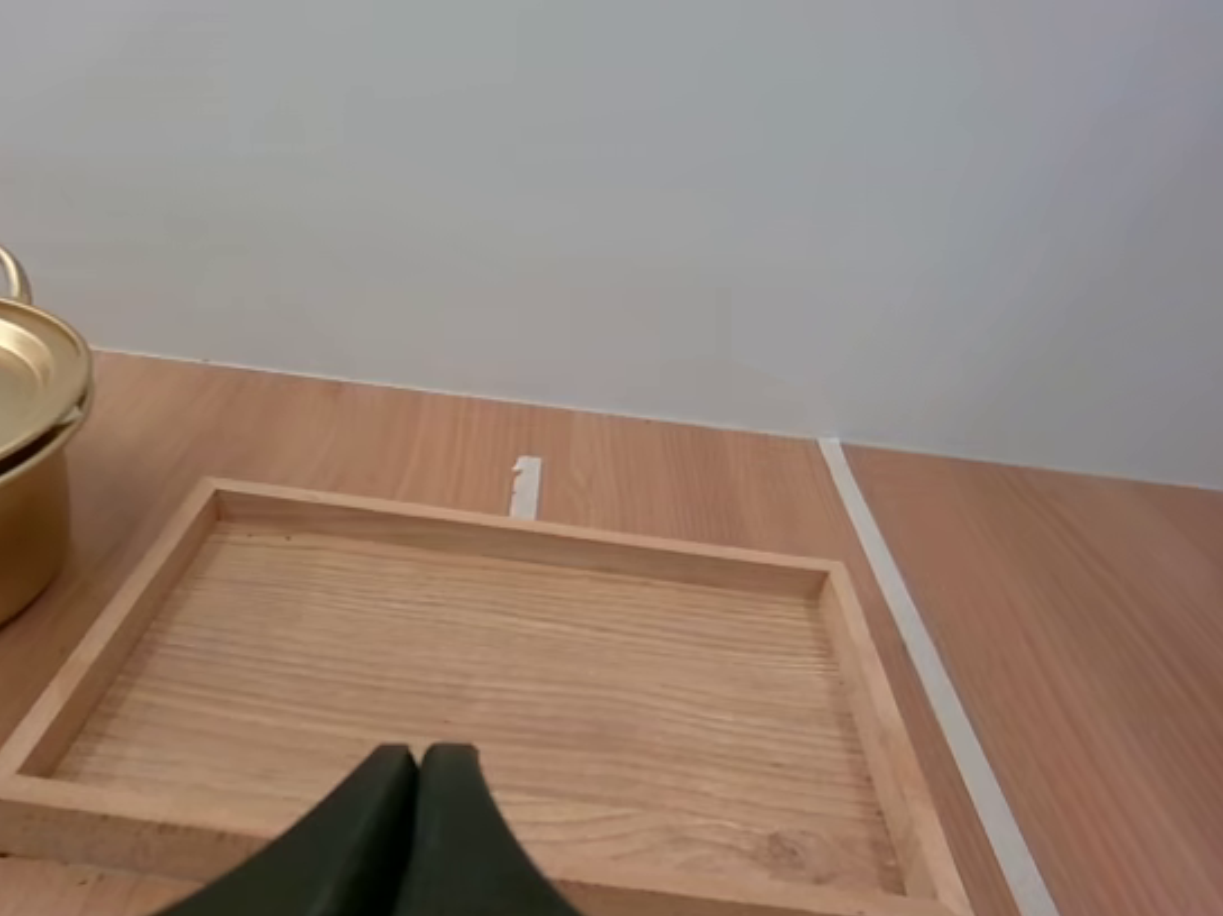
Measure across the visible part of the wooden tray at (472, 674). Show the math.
Real span ≈ 26.2 cm
Edges: (65, 663), (923, 778)
Span in pixels = √((923 - 65)² + (778 - 663)²) = 866 px
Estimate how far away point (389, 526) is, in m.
0.347
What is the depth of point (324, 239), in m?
0.442
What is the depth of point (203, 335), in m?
0.478
